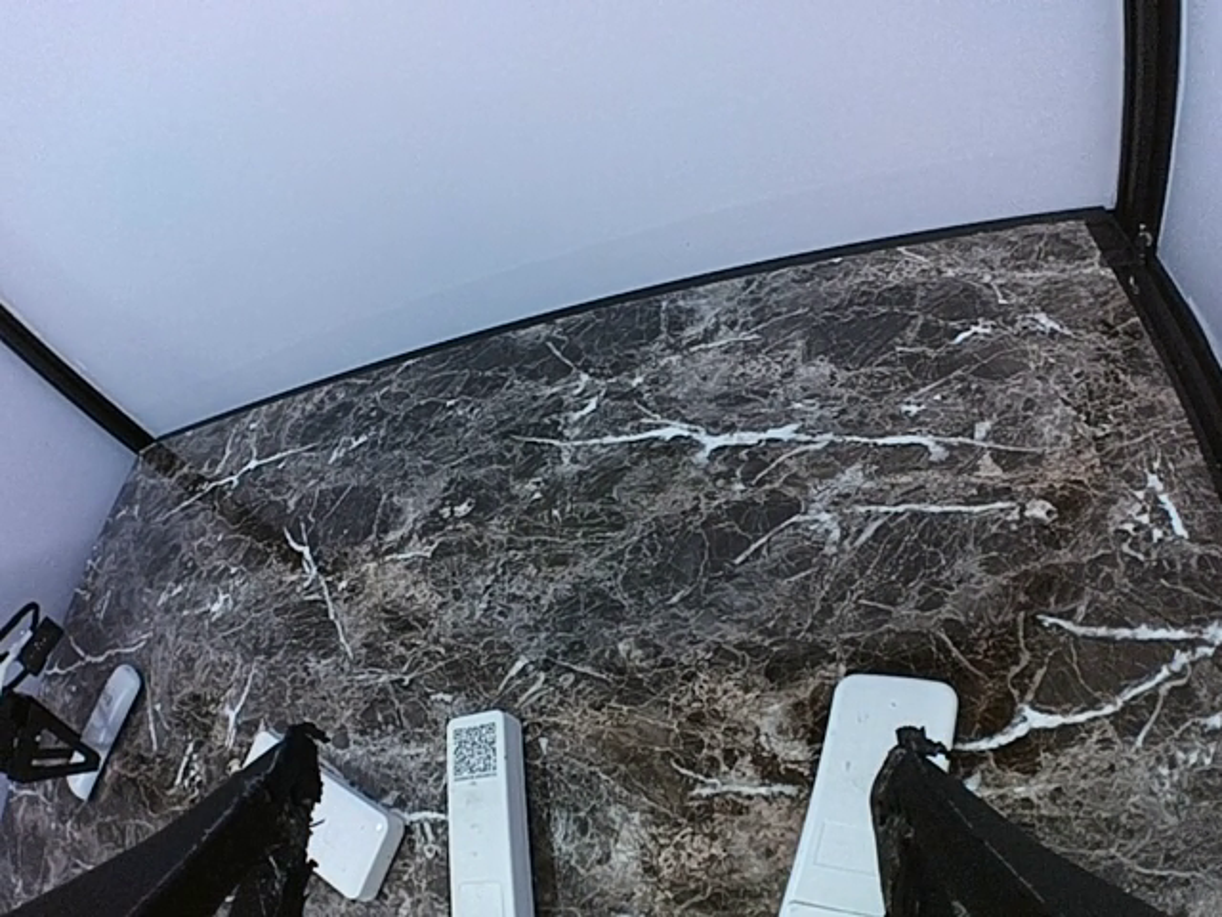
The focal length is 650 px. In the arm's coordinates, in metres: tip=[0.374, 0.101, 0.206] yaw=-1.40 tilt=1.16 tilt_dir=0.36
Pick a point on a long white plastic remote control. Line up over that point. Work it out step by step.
Long white plastic remote control: pixel (833, 879)
Where the gripper would land: (784, 851)
Error right in the picture ≈ 0.021 m
Error up in the picture ≈ -0.016 m
Picture right, in the arm's axes = (cos(yaw), sin(yaw)) = (cos(-1.40), sin(-1.40)) = (0.170, -0.985)
Picture up, in the arm's axes = (-sin(yaw), cos(yaw)) = (0.985, 0.170)
Move = error right × picture right + error up × picture up = 0.021 × (0.170, -0.985) + (-0.016) × (0.985, 0.170) = (-0.012, -0.023) m
New position = tip + move = (0.374, 0.101) + (-0.012, -0.023) = (0.362, 0.078) m
Length of the move = √((-0.012)² + (-0.023)²) = 0.026 m
Already lined up (within 0.02 m)? 0.026 ≥ 0.02, so no
